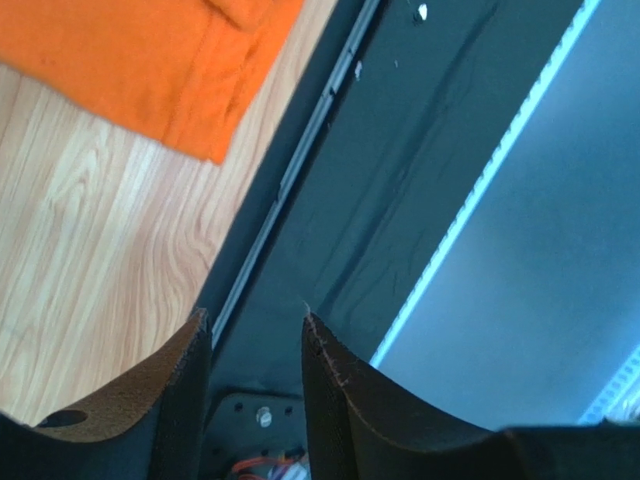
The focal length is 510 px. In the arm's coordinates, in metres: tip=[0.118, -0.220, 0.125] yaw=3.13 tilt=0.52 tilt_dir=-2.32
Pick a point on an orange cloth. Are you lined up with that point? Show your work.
Orange cloth: at (152, 44)
Where the gripper would land: (167, 184)
Offset right in the image ≈ -0.005 m
Offset up in the image ≈ 0.066 m
Image right, in the arm's axes = (cos(yaw), sin(yaw)) = (cos(3.13), sin(3.13)) = (-1.000, 0.012)
Image up, in the arm's axes = (-sin(yaw), cos(yaw)) = (-0.012, -1.000)
Move = offset right × image right + offset up × image up = -0.005 × (-1.000, 0.012) + 0.066 × (-0.012, -1.000) = (0.004, -0.066) m
Goal = tip + move = (0.118, -0.220) + (0.004, -0.066) = (0.122, -0.286) m
Length of the move = √(0.004² + (-0.066)²) = 0.066 m
Lined up (within 0.02 m)? 0.066 ≥ 0.02, so no
